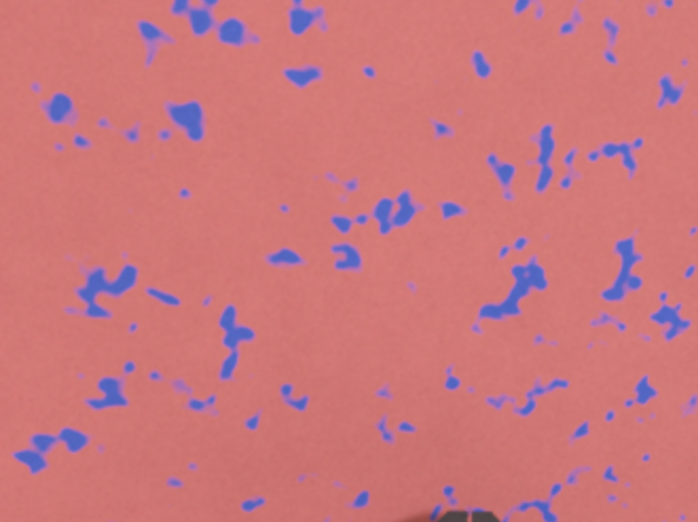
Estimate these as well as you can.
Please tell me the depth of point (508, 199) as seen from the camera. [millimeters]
around 142 mm
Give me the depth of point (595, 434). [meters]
around 0.156 m
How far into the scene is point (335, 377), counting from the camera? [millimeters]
around 146 mm
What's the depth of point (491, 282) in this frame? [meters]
around 0.145 m
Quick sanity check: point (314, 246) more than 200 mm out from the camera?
nope
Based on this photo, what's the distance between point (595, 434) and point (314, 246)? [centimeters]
around 6.2 cm
